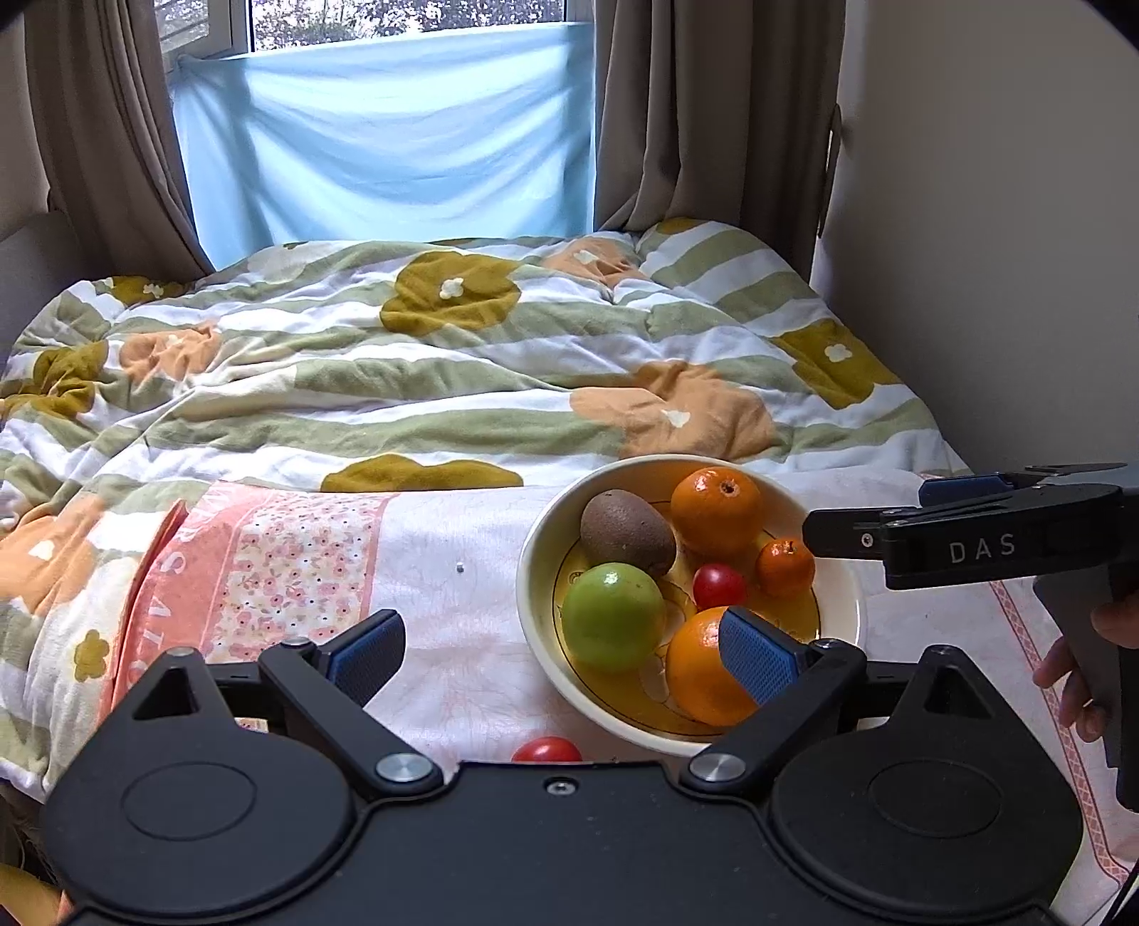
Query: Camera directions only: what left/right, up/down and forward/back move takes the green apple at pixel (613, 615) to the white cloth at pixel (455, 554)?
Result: 9.2 cm to the left, 1.9 cm up, 8.7 cm forward
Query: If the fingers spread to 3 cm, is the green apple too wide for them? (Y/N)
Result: Y
